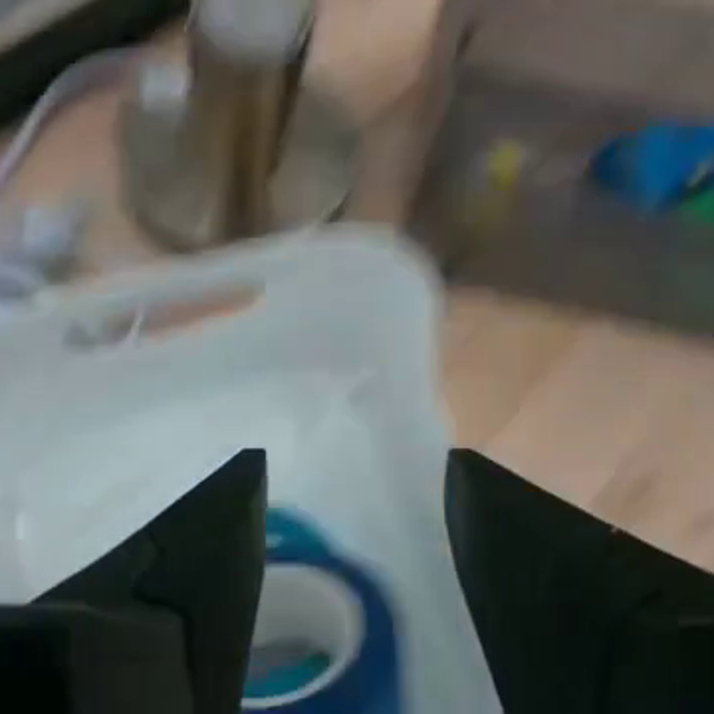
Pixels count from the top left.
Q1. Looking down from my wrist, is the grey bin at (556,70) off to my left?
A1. No.

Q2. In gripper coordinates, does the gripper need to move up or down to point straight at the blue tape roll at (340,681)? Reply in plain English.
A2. In gripper coordinates, pointing straight at the blue tape roll at (340,681) requires the gripper to move down.

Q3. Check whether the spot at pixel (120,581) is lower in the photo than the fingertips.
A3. Yes.

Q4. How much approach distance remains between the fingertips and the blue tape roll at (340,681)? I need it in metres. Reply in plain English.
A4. Ignoring sideways offset, the blue tape roll at (340,681) is ahead of the fingertips along the approach axis by 0.03 m.

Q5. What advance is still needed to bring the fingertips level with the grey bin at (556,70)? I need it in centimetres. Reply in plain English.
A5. Looking down the gripper's axis, the fingertips are behind the grey bin at (556,70) by 23 cm.

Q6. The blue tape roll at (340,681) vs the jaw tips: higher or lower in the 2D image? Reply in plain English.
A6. The blue tape roll at (340,681) is lower in the 2D image.

